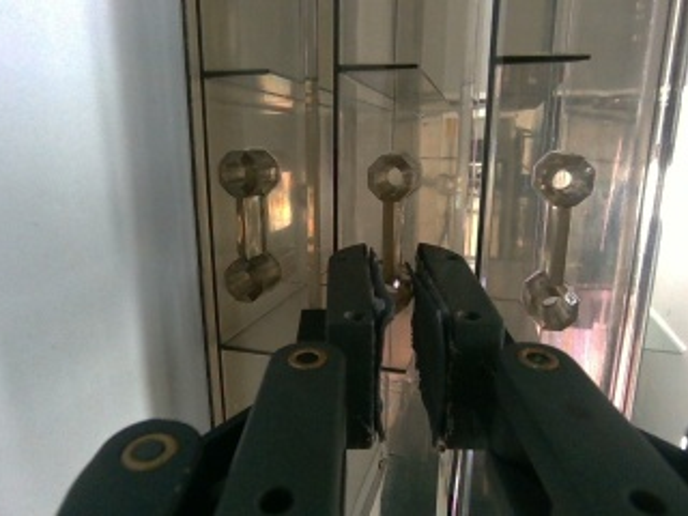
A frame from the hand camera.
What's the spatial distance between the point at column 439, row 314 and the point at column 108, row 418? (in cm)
7.3 cm.
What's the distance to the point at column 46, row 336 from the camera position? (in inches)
3.3 in.
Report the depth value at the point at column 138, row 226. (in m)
0.104 m.
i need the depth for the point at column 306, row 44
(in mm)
104 mm.
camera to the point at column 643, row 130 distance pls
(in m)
0.088 m.
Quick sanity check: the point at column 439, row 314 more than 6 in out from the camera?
Nope.
